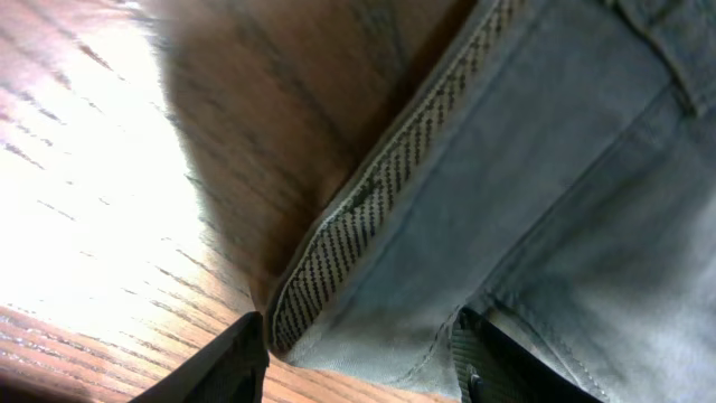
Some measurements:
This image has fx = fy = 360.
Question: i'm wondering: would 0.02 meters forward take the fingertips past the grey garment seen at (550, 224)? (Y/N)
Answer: Y

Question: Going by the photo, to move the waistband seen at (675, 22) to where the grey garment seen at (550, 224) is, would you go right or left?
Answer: Left

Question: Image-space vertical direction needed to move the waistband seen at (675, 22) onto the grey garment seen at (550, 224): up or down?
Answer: Down

